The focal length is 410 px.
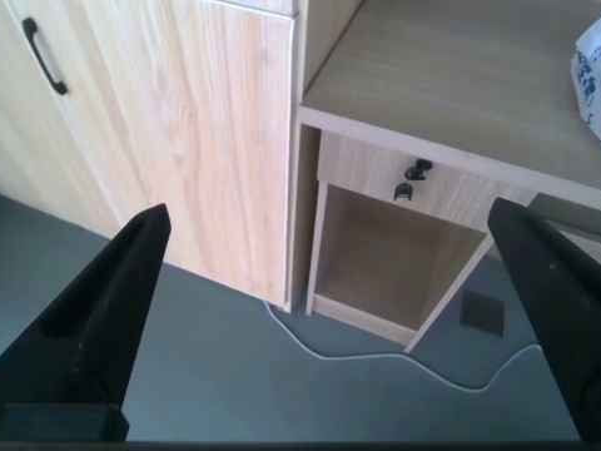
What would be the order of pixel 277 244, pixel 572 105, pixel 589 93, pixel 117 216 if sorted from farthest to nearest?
pixel 117 216
pixel 277 244
pixel 572 105
pixel 589 93

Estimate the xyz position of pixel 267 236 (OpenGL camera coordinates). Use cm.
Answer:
(-5.8, -2.1, -75.8)

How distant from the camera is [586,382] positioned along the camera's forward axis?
0.088m

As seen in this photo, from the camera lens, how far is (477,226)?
579mm

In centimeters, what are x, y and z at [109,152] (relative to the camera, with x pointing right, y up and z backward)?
(-33.8, 13.0, -73.5)

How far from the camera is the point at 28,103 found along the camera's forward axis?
71.3 cm

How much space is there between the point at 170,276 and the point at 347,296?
18.29 inches

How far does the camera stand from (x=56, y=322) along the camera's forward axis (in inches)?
3.32

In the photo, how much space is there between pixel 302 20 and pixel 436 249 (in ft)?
2.370

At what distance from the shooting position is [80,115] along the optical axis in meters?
0.685

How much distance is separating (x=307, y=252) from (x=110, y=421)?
817mm

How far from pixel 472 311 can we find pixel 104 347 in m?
1.121

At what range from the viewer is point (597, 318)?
0.279ft

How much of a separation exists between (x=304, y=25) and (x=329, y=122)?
11.3 centimetres

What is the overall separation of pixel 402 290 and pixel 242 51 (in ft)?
2.208

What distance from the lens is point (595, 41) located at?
540 millimetres

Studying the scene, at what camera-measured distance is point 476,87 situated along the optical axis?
1.811ft

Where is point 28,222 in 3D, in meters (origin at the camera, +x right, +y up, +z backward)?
(-0.743, 0.008, -1.119)

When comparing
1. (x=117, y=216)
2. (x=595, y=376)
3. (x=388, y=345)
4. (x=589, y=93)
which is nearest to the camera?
(x=595, y=376)

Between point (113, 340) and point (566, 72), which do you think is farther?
point (566, 72)

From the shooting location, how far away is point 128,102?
0.618 metres

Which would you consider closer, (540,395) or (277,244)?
(277,244)

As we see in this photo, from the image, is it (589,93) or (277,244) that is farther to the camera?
(277,244)
